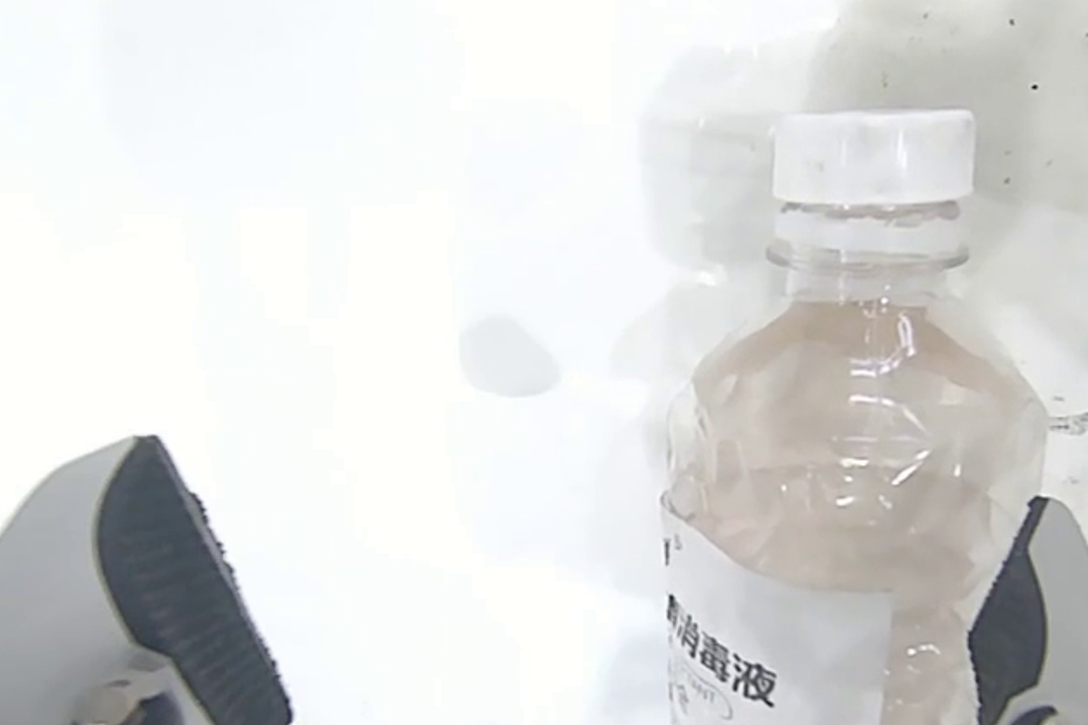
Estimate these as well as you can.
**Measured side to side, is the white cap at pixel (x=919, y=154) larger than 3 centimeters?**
Nope.

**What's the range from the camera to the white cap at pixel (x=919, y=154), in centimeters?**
11 centimeters.

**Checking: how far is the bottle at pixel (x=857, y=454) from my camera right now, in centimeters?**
12 centimeters.

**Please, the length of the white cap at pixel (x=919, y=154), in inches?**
1 inch.

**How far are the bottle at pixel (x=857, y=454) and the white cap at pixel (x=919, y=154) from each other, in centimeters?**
4 centimeters.

